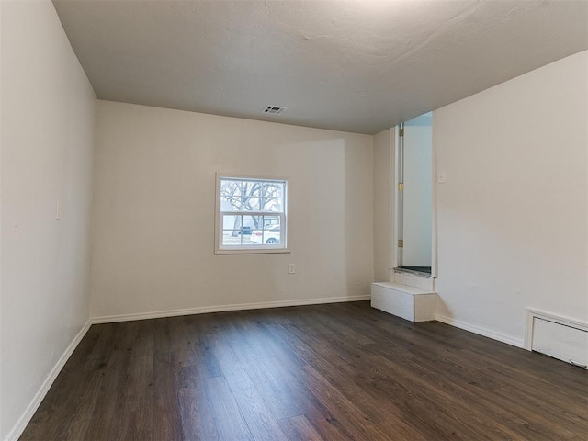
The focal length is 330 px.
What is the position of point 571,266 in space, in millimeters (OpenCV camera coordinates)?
(2157, 361, 2602)

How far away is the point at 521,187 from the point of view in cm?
296

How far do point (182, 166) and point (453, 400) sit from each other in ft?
11.2

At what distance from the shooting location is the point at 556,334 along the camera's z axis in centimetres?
265

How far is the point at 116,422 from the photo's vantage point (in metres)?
1.76

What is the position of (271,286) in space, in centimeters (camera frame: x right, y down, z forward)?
(-29, 85, 432)

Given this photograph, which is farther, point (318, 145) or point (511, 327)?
point (318, 145)

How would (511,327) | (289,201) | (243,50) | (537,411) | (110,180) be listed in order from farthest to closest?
(289,201), (110,180), (511,327), (243,50), (537,411)

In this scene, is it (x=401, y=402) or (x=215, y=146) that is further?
(x=215, y=146)

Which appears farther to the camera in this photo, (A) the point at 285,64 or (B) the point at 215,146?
(B) the point at 215,146

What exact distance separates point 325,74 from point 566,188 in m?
2.16

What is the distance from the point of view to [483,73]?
9.48 feet

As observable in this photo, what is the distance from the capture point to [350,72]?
2893 millimetres

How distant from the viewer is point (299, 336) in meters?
3.17

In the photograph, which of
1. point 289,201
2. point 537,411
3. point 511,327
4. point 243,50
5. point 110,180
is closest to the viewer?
point 537,411

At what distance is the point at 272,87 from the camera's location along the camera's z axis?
324 cm

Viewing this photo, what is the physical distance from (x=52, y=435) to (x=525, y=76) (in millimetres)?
4136

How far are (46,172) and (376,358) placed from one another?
103 inches

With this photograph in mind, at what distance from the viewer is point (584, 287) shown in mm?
2514

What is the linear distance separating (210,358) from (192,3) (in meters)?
2.46

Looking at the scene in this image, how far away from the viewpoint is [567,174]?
2.64 metres

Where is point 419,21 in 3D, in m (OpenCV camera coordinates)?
(0.81, -1.29, 2.16)

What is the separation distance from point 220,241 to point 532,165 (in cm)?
328
